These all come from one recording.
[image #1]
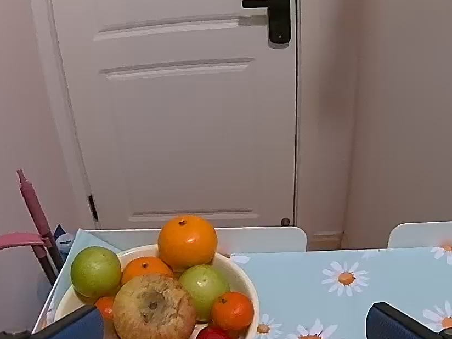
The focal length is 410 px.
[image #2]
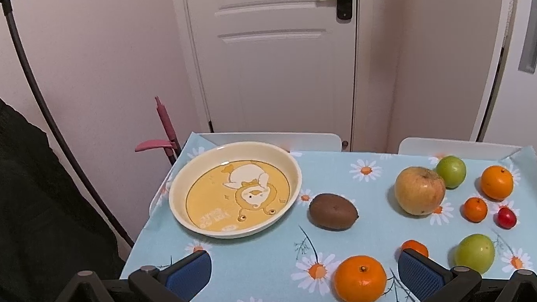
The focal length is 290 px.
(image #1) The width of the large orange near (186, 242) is 61 mm.
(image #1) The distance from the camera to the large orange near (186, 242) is 397 mm.
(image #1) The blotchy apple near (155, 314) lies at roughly 321 mm from the camera.
